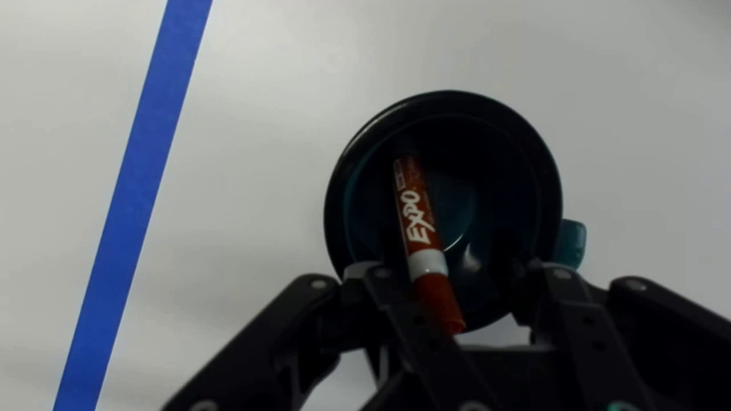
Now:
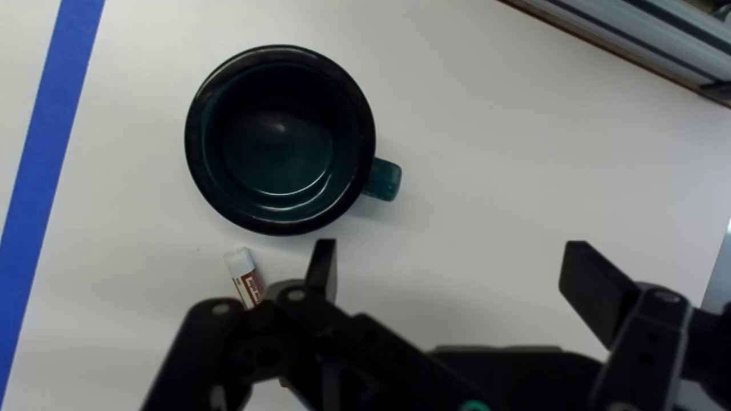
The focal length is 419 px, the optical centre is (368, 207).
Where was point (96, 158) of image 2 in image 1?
[196, 170]
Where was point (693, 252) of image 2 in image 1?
out of view
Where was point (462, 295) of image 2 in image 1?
hidden
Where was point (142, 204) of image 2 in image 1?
[242, 224]
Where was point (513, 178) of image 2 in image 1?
[694, 205]
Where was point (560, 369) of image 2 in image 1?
on the gripper
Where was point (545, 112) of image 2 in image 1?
out of view
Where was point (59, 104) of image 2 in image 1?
[161, 108]
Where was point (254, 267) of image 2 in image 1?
hidden
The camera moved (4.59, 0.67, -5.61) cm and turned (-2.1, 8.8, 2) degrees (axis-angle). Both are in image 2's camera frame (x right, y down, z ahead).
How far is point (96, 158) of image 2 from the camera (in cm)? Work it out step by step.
In image 1: (196, 170)
Lens distortion: small
Corrected for the turn = (196, 170) rotated by (2.1, -8.8, -2) degrees = (113, 159)
Disparity in x = 113 - 96 = 17 px
Pixels from centre = 113 - 368 = -255 px
Depth = (focal length * move right - pixels from centre * move ahead) / disparity = (419 * 4.59 - (-255) * (-5.61)) / 17 = (1923.21 - 1430.55) / 17 = 492.66 / 17 = 29.0 cm
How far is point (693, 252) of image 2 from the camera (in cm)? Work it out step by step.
In image 1: out of view, so can't triangulate
Depth by eye: about 43.4 cm
